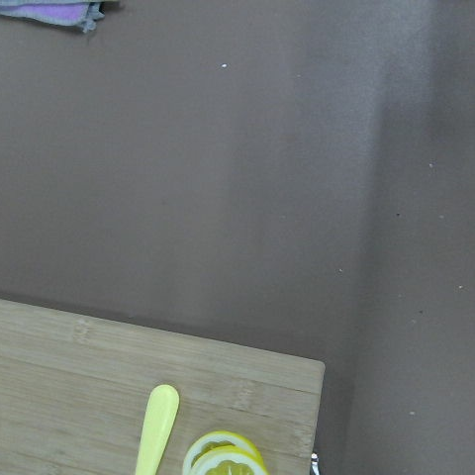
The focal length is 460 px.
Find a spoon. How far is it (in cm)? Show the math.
Position in the image: (163, 403)
Endpoints: (142, 427), (169, 434)
Size in the image = sqrt((169 - 142)^2 + (434 - 427)^2) = 28 px
Actual size ≈ 2.0 cm
Distance = focal length * actual size / size in the image = 460 * 2.0 / 28 = 32.9 cm
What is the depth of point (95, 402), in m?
0.345
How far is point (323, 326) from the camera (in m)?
0.344
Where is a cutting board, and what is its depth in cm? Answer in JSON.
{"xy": [62, 383], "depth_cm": 35.1}
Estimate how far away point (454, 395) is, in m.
0.326
